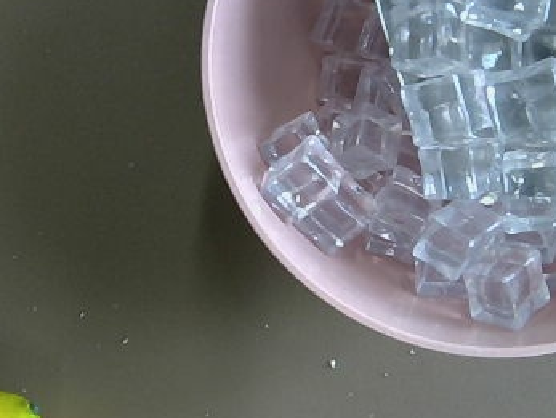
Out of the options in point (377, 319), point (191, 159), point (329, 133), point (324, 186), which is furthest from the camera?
point (191, 159)

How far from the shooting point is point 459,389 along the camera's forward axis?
1.145 ft

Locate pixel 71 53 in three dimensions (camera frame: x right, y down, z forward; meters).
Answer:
(-0.099, -0.074, 0.354)

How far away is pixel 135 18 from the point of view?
1.156ft

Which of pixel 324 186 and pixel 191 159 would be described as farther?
pixel 191 159

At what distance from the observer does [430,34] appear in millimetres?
260

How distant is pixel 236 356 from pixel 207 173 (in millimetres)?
88

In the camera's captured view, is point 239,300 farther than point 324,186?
Yes

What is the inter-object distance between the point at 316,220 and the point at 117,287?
0.12 m

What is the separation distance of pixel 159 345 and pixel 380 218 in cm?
13.0

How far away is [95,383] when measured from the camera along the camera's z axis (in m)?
0.36

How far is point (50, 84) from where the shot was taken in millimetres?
355

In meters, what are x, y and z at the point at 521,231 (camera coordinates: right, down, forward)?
(0.087, 0.008, 0.263)

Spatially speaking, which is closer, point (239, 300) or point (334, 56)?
point (334, 56)

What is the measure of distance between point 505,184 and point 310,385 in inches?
5.70

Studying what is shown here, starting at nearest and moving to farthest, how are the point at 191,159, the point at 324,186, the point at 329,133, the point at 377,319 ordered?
the point at 377,319 < the point at 324,186 < the point at 329,133 < the point at 191,159

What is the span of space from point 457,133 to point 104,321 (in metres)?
0.19

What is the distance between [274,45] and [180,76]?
0.06 m

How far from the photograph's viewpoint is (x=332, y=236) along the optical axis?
29.0 cm

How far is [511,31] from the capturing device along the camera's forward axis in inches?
10.05

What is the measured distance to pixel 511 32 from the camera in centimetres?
25.6

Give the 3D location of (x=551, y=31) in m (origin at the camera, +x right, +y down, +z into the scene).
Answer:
(0.096, -0.062, 0.259)

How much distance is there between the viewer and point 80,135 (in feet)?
1.16
